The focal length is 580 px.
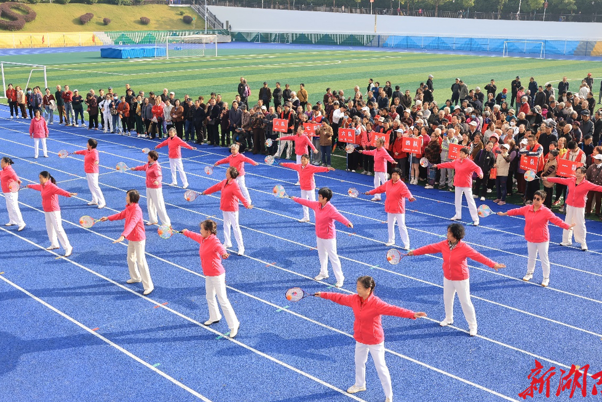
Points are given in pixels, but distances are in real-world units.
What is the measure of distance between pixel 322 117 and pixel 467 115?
17.7 feet

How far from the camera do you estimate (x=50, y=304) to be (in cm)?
1136

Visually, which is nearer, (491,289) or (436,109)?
(491,289)

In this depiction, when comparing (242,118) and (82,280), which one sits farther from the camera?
(242,118)

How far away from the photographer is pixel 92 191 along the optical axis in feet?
55.9

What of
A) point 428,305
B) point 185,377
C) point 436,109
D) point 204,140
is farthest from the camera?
point 204,140

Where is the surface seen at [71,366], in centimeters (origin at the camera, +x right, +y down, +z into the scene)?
(-370, 267, 937)

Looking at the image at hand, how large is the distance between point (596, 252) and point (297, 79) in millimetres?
32167

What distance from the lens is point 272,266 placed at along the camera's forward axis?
13.2m

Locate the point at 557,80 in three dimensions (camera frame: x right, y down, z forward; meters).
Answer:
(18.69, -8.74, 42.74)

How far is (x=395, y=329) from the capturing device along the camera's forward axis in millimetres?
10647

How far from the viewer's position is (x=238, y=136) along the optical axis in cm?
2423

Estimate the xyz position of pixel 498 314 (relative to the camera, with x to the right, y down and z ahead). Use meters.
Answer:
(3.76, 2.15, 11.14)

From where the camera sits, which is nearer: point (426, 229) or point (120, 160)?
point (426, 229)

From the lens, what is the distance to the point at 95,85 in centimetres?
4031

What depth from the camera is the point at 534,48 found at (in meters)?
70.0

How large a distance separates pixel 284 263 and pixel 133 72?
1516 inches

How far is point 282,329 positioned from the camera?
10.6m

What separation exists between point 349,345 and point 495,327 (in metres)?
2.79

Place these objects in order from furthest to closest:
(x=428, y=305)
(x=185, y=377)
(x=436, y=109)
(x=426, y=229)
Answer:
(x=436, y=109) → (x=426, y=229) → (x=428, y=305) → (x=185, y=377)

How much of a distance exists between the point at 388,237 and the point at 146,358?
23.6 ft

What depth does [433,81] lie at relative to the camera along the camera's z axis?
43866 mm

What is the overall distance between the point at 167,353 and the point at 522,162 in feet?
39.6
